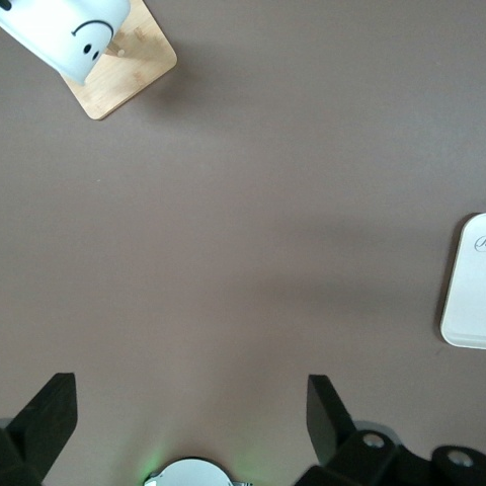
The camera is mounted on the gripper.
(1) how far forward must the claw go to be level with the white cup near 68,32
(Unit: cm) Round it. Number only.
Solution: 17
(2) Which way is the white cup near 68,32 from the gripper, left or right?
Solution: left
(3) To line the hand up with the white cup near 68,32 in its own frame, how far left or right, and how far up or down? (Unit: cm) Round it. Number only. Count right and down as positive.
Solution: -11, -22
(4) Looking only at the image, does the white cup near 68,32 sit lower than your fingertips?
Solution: no
